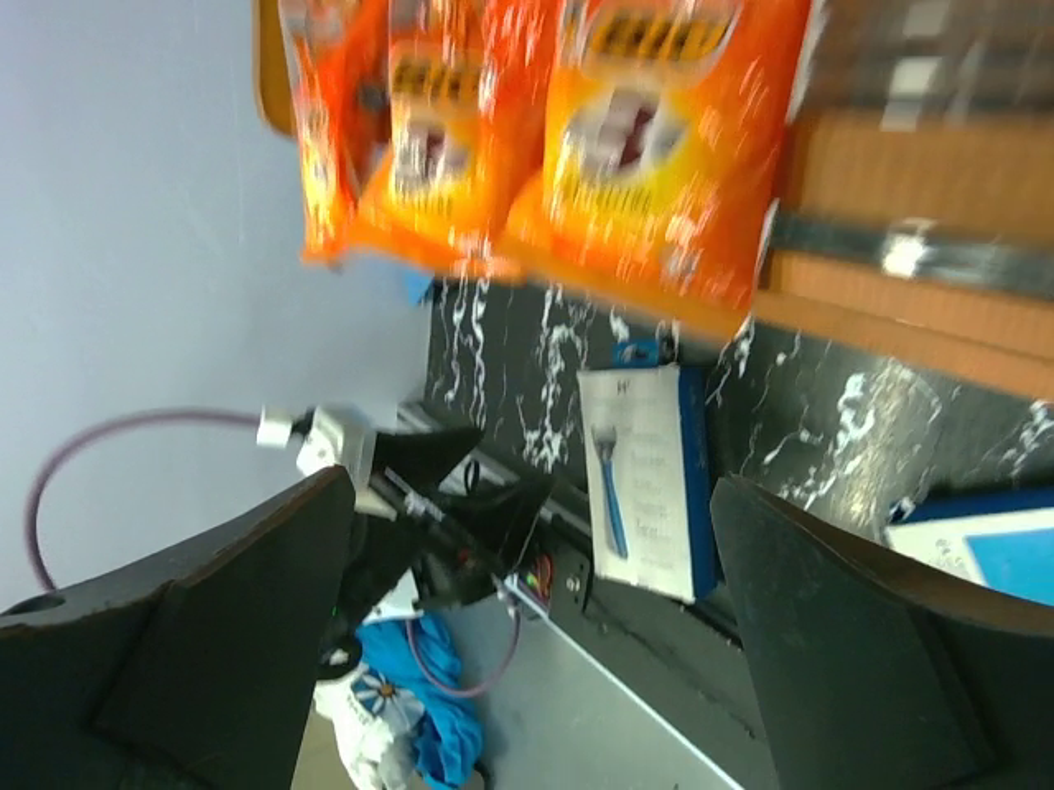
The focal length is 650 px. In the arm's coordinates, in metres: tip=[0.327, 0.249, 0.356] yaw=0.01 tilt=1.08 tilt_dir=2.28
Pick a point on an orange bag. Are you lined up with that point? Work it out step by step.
Orange bag: pixel (649, 196)
Going straight down, the gripper lands at: (996, 381)
Offset right in the picture ≈ 0.011 m (measured in the arm's xy plane; from this camera angle, the point appears left of the landing spot)
Offset up in the picture ≈ 0.067 m
Picture right, in the arm's axes = (cos(yaw), sin(yaw)) = (cos(0.01), sin(0.01)) = (1.000, 0.010)
Picture up, in the arm's axes = (-sin(yaw), cos(yaw)) = (-0.010, 1.000)
Move = offset right × picture right + offset up × picture up = 0.011 × (1.000, 0.010) + 0.067 × (-0.010, 1.000) = (0.010, 0.067) m
Goal = tip + move = (0.327, 0.249) + (0.010, 0.067) = (0.337, 0.316) m
Distance to move = √(0.010² + 0.067²) = 0.068 m
Lined up (within 0.02 m)? 0.068 ≥ 0.02, so no
